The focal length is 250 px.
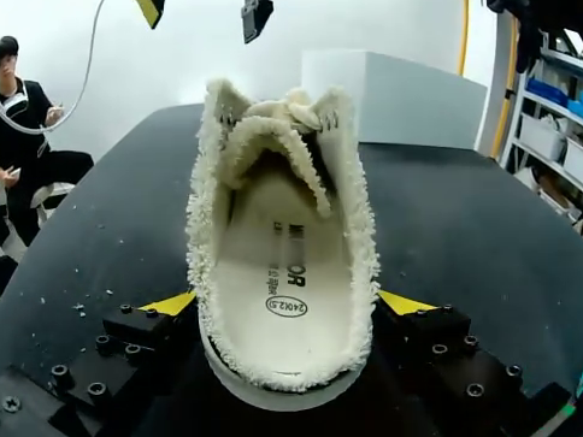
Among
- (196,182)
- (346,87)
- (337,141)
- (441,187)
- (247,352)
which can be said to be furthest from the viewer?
(346,87)

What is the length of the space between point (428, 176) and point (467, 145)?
234 millimetres

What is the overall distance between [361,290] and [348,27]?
1.641 meters

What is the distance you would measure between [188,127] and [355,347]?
44.2cm

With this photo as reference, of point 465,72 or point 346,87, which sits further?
point 465,72

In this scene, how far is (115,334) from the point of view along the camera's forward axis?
0.062 m

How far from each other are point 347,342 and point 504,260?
0.591 ft

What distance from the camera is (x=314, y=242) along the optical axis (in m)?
0.132

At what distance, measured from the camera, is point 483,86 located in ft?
1.080

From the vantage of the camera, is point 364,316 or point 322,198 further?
point 322,198

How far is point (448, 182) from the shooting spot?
0.899 ft

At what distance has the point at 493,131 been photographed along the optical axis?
1542 millimetres

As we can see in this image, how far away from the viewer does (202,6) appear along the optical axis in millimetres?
978

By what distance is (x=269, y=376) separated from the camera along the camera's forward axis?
7.0 cm

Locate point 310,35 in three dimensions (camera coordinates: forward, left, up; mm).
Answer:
(1209, -113, 1068)

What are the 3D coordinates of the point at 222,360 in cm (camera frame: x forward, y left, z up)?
(7.5, 2.3, -4.9)

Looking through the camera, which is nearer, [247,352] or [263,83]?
[247,352]

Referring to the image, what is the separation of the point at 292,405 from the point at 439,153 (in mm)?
417

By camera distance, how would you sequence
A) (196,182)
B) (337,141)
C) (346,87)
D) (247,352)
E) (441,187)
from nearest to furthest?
(247,352)
(196,182)
(337,141)
(441,187)
(346,87)

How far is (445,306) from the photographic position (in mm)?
130

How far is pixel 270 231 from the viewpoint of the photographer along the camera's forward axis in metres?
0.136

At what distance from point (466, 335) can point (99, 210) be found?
10.88 inches

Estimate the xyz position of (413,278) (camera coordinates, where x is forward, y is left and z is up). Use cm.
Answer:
(15.1, -8.0, -4.0)
